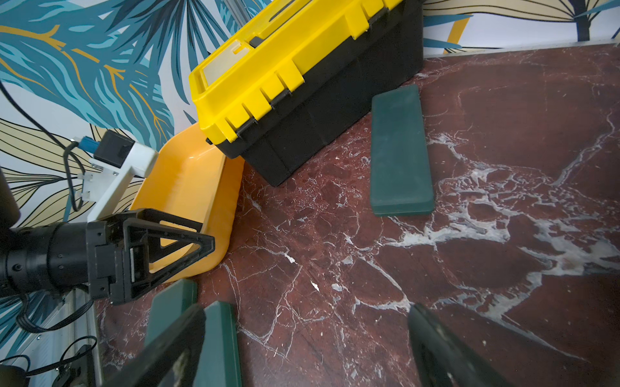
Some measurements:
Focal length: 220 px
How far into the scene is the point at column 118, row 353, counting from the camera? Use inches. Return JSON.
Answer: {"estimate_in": 14.0}
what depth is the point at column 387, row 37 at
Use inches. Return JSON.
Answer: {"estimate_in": 12.1}
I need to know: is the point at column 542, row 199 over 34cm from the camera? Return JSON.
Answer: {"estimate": false}
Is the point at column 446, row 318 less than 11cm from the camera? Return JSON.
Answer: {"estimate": false}
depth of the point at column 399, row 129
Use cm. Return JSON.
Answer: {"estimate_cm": 30.1}
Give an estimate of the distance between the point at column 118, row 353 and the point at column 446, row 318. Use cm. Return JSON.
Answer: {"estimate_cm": 48.3}
